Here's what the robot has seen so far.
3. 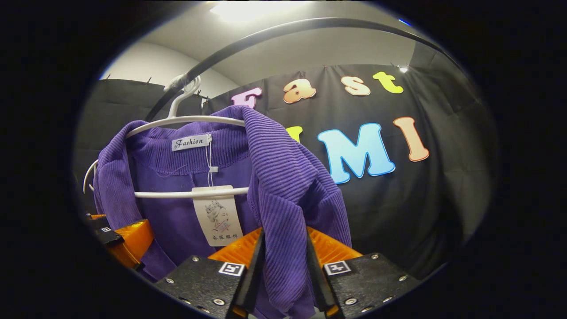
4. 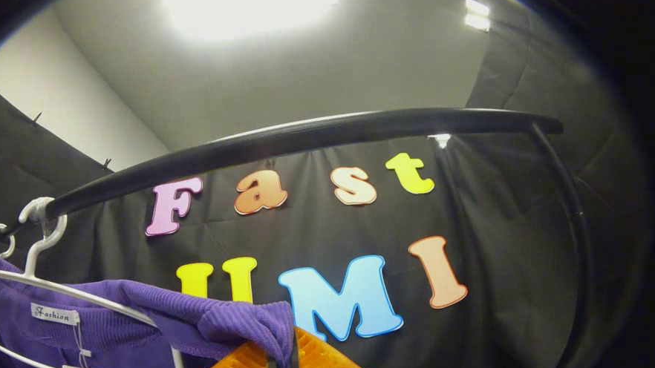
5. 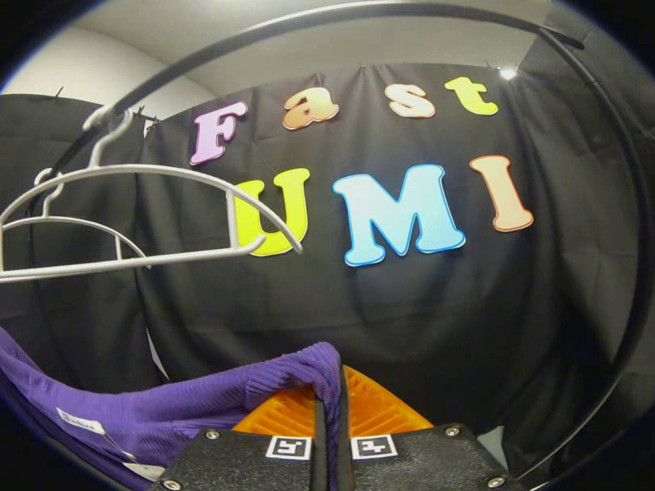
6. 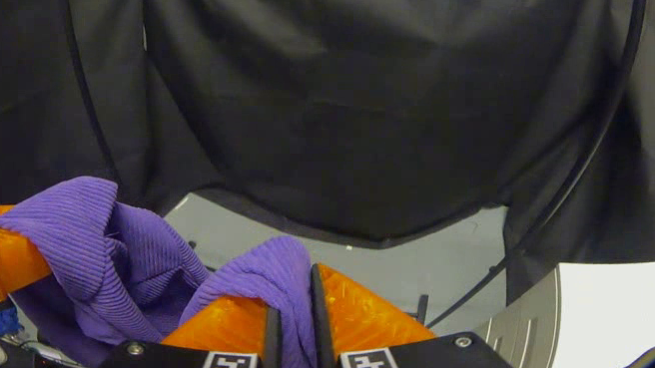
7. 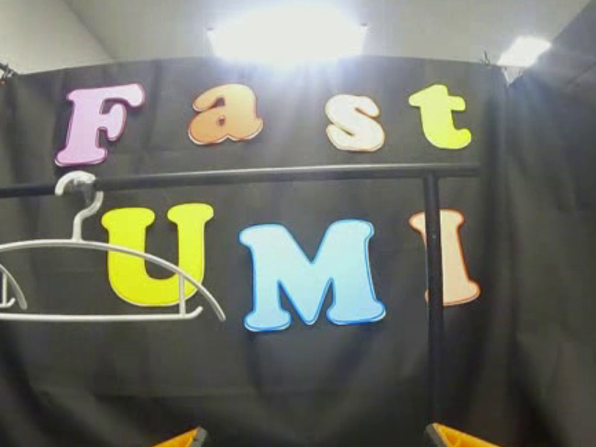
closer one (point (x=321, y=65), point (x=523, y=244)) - point (x=523, y=244)
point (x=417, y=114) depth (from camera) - 134.3 cm
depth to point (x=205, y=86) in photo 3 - 145.9 cm
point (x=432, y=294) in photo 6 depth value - 95.8 cm
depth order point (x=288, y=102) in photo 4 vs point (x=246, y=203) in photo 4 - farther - point (x=288, y=102) in photo 4
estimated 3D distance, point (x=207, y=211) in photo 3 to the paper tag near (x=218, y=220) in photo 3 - 1.7 cm
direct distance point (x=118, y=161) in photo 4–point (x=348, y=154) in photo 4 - 169.9 cm
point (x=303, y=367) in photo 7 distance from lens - 102.1 cm
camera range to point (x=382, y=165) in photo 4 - 111.6 cm
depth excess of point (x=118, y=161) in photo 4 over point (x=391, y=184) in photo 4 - 30.0 cm
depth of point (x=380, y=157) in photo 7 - 127.0 cm
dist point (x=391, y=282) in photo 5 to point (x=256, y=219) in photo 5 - 49.7 cm
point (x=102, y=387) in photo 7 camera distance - 98.2 cm
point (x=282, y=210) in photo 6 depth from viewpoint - 115.9 cm
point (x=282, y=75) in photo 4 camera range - 190.0 cm
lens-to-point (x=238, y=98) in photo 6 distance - 95.0 cm
